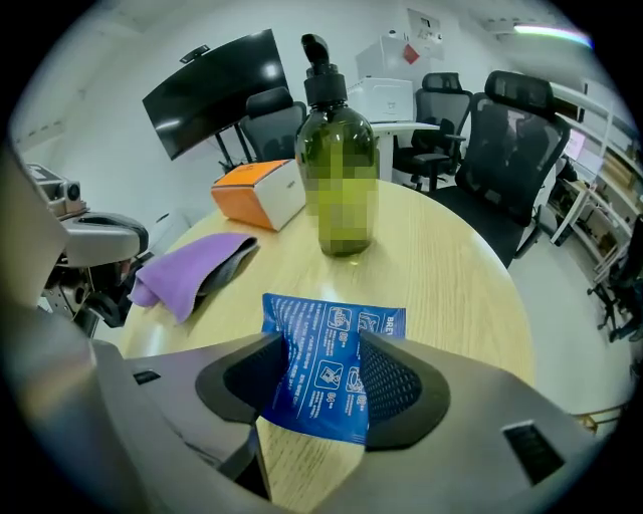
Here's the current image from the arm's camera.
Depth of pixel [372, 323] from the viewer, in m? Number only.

0.137

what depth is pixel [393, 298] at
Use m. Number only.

0.151

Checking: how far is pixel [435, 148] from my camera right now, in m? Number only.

1.211

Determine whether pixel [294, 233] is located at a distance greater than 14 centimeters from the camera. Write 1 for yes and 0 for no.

1

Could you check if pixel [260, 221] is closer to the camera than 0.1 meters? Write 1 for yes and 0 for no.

0

